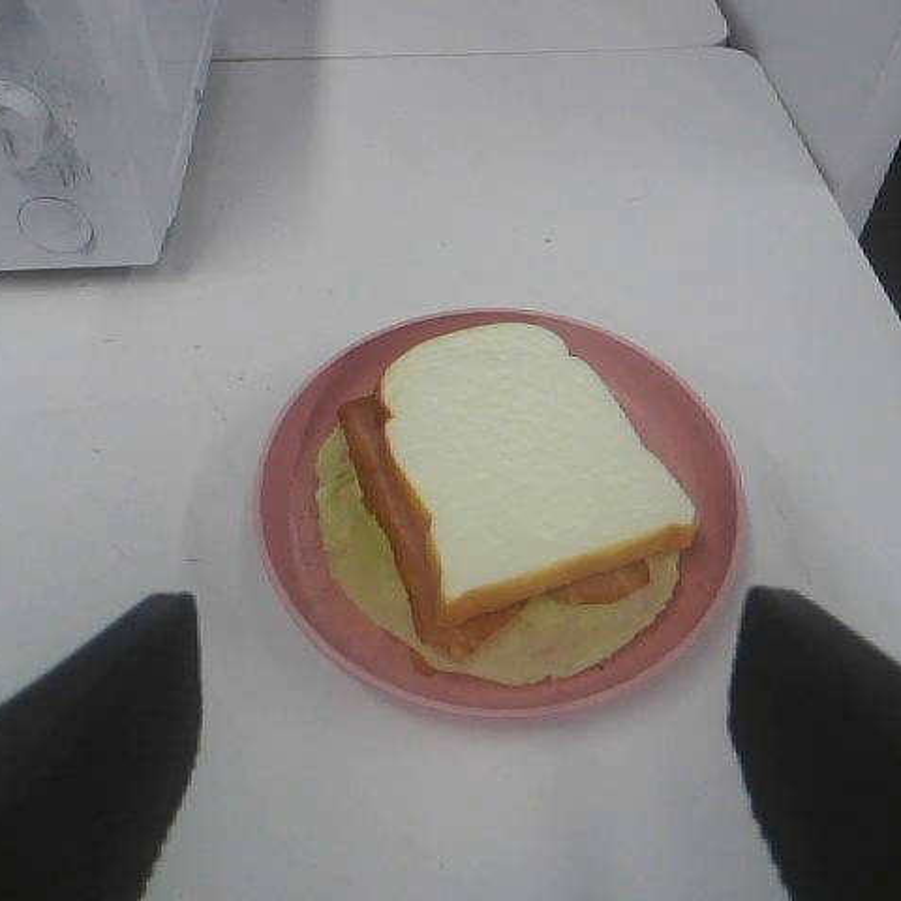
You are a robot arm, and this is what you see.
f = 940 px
| the pink plate at pixel <303, 565> from gripper fingertips | 28.0 cm |
